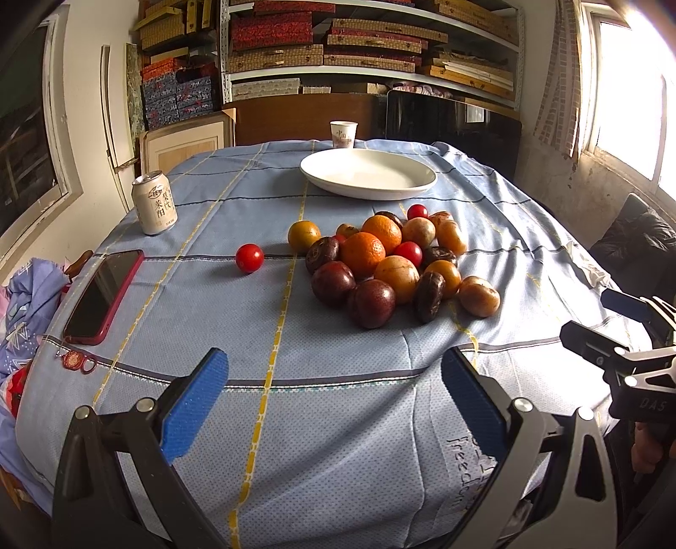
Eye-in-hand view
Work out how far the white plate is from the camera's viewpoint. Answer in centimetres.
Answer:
49.8
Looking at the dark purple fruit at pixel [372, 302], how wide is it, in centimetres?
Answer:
4.0
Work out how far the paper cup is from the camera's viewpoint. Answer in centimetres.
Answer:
60.0
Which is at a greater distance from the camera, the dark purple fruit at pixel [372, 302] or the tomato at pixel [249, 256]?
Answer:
tomato
